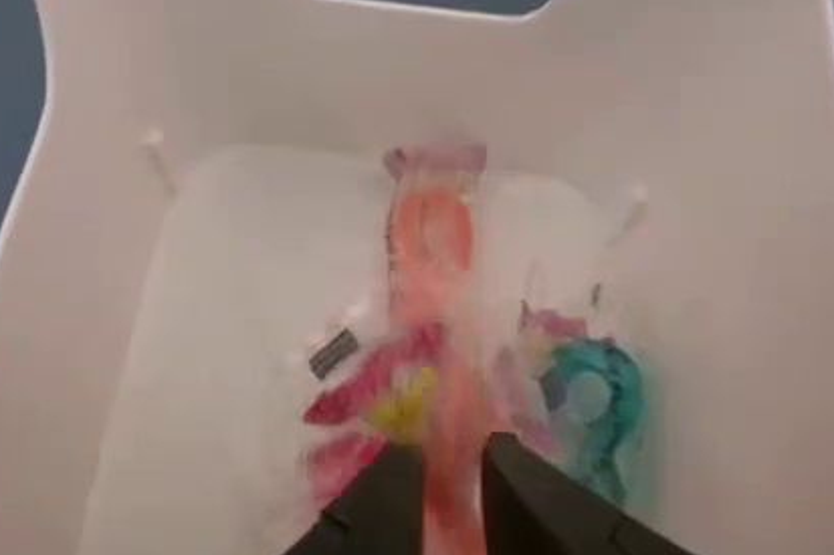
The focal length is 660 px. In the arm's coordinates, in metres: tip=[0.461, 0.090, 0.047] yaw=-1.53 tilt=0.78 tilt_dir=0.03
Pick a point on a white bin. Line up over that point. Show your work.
White bin: pixel (239, 87)
Spot straight below the gripper: (442, 502)
Gap right in the picture ≈ -0.047 m
Gap up in the picture ≈ 0.092 m
Picture right, in the arm's axes = (cos(yaw), sin(yaw)) = (cos(-1.53), sin(-1.53)) = (0.041, -0.999)
Picture up, in the arm's axes = (-sin(yaw), cos(yaw)) = (0.999, 0.041)
Move = gap right · picture right + gap up · picture up = -0.047 · (0.041, -0.999) + 0.092 · (0.999, 0.041) = (0.090, 0.051) m
Goal = tip + move = (0.461, 0.090) + (0.090, 0.051) = (0.551, 0.141) m
Length of the move = √(0.090² + 0.051²) = 0.103 m
Lined up before moving (within 0.02 m)? 0.103 ≥ 0.02, so no
